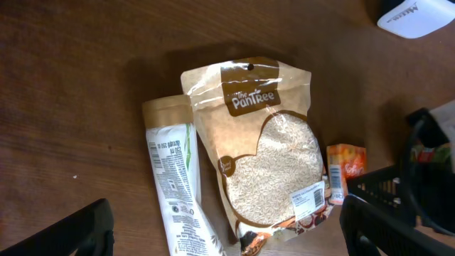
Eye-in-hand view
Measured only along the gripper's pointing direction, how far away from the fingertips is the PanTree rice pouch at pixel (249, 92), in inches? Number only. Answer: 7.6
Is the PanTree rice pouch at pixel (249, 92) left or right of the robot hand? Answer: right
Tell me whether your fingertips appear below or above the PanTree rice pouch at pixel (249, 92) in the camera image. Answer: below
